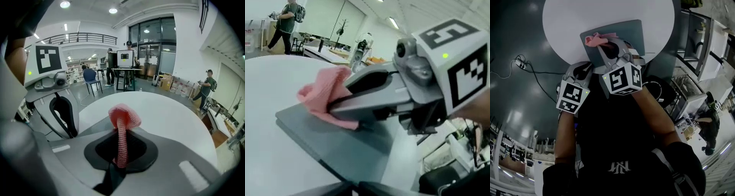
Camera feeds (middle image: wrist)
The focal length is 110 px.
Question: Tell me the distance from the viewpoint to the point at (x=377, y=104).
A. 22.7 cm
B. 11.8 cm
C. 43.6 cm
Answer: B

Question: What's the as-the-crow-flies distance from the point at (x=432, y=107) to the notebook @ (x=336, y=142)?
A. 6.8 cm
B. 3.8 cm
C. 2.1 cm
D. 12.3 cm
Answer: D

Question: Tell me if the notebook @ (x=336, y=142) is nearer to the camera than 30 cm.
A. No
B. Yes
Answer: B

